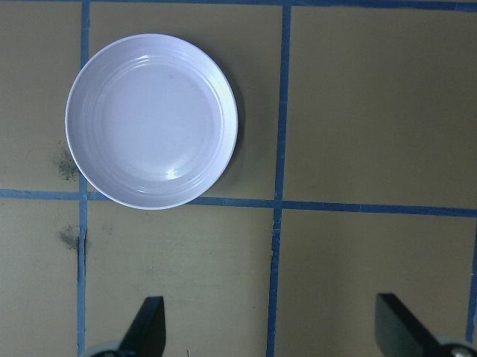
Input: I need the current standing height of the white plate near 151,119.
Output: roughly 0.023 meters
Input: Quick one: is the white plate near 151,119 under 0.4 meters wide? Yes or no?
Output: yes
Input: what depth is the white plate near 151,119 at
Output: roughly 0.416 meters
